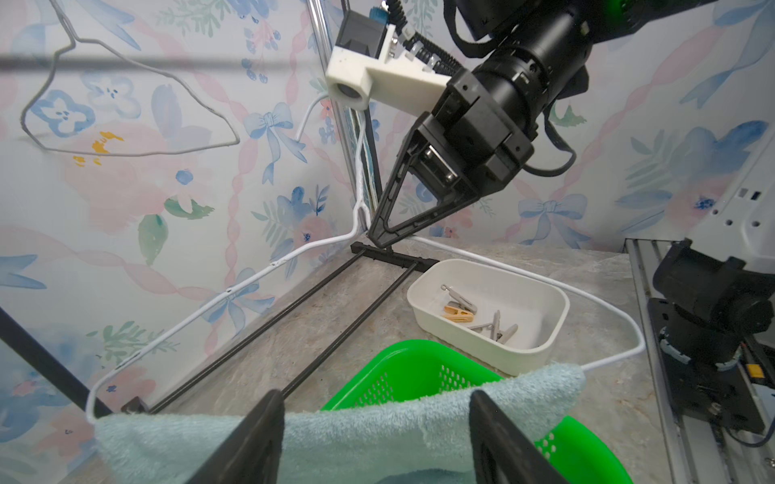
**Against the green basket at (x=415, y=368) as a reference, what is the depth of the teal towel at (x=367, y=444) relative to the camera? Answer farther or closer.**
closer

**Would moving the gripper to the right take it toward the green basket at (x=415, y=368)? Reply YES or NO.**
YES

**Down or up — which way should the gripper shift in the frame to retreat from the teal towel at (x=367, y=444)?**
up

